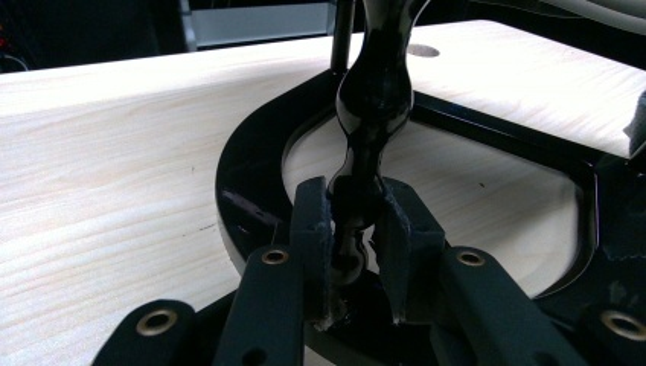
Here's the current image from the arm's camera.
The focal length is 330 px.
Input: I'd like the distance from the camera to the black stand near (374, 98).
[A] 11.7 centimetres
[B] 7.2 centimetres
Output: B
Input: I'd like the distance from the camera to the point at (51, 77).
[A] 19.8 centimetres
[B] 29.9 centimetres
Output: B
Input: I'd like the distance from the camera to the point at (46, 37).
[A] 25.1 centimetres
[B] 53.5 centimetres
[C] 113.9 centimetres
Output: C
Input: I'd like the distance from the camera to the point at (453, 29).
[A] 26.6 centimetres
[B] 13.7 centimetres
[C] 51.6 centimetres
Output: C
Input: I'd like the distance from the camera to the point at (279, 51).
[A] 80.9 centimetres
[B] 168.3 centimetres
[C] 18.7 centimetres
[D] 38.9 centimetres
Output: D
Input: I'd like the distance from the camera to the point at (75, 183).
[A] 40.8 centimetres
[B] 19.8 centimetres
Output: B
